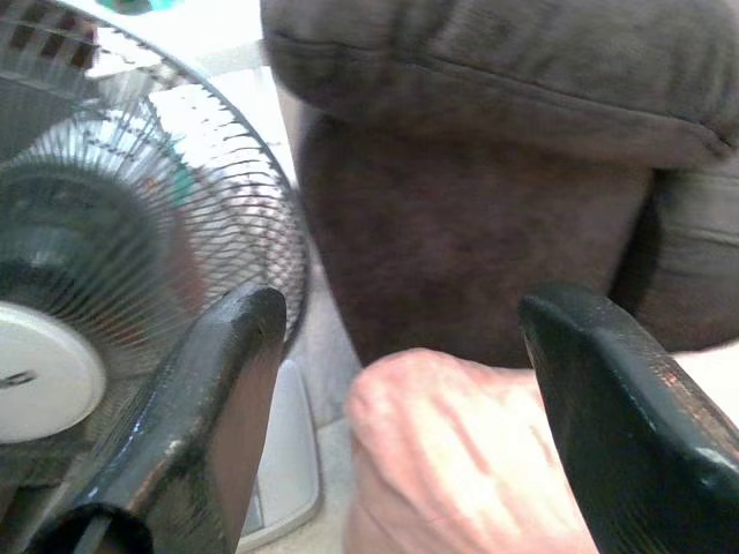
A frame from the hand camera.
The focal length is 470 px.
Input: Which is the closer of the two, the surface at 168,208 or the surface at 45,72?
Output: the surface at 45,72
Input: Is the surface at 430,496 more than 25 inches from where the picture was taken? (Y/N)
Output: N
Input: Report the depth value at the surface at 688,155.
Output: 9.2 inches
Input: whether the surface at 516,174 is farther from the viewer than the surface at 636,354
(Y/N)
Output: Y
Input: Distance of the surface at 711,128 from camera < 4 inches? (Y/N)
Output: N
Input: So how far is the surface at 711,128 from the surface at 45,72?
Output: 12.4 inches
